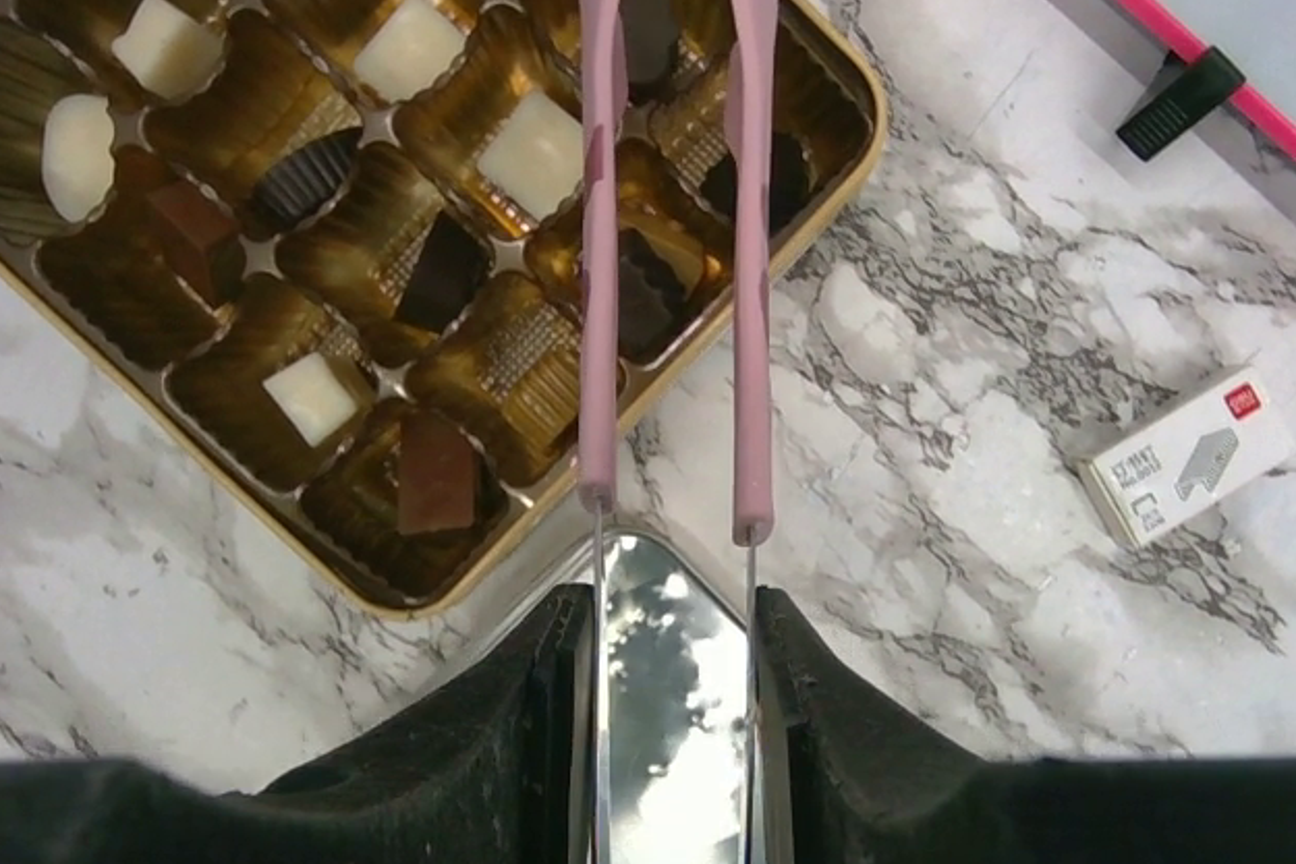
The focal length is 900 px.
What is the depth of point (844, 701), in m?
0.09
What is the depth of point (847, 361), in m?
0.27
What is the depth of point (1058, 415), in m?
0.28
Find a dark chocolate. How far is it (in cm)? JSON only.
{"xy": [448, 272], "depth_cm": 23.9}
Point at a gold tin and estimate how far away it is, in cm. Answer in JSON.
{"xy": [9, 54], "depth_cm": 22.0}
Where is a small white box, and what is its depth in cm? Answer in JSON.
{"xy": [1212, 442], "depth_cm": 26.0}
